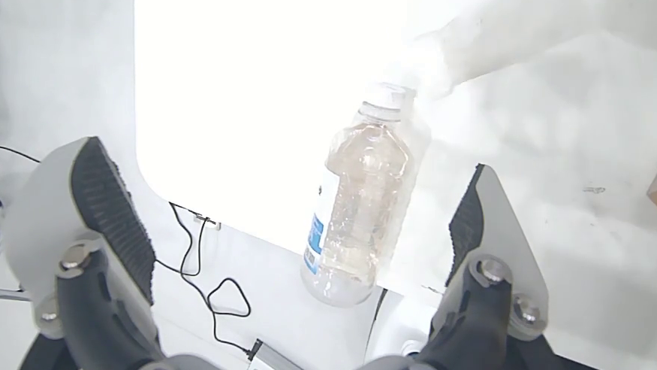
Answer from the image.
the bottle at (x=353, y=234) estimated length	19 cm
direct distance the bottle at (x=353, y=234)–the label at (x=330, y=181)	5 cm
